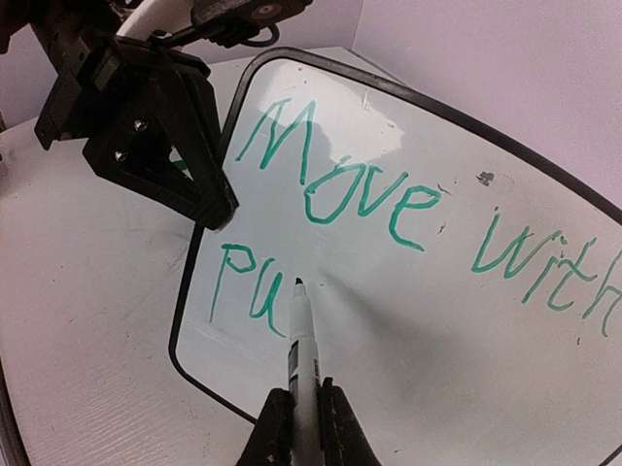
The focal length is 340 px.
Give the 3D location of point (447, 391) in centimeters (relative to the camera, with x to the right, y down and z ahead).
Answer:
(7.1, 7.8, 14.3)

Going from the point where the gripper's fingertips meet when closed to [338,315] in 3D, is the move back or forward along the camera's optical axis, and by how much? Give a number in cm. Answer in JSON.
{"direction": "forward", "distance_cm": 5.9}

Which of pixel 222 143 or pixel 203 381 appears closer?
pixel 222 143

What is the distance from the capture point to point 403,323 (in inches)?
5.64

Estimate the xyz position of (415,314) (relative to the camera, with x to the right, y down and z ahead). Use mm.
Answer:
(50, 36, 140)

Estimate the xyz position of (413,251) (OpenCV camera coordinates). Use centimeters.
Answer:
(4.6, 0.7, 13.5)

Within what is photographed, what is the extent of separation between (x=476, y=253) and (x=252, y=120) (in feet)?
0.372

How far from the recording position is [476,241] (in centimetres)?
12.4

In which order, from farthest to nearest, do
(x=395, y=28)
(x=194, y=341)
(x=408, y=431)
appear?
(x=395, y=28)
(x=194, y=341)
(x=408, y=431)

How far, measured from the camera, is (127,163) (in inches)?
6.06

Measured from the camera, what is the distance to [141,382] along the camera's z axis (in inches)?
8.50

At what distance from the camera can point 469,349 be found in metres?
0.135

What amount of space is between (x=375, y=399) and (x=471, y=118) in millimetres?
141

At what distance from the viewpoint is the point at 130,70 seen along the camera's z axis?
120 mm

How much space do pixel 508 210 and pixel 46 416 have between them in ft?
1.068

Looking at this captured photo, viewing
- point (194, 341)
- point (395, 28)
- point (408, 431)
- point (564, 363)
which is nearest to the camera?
point (564, 363)

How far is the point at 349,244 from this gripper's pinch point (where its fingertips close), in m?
0.070

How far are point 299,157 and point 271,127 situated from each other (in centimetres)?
1.9

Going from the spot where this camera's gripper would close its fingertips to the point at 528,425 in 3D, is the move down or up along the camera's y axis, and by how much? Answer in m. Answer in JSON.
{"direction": "down", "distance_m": 0.052}

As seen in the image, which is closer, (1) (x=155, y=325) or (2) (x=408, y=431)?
(2) (x=408, y=431)

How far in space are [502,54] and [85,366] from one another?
69.3cm

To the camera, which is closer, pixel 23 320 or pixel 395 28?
pixel 23 320

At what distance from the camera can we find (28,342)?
21.0 centimetres

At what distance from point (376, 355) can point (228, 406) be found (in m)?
0.110

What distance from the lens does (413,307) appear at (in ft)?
0.459

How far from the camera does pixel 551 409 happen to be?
0.125 meters

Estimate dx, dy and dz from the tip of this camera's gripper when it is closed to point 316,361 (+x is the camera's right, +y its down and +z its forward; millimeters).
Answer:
(2, -12, 5)
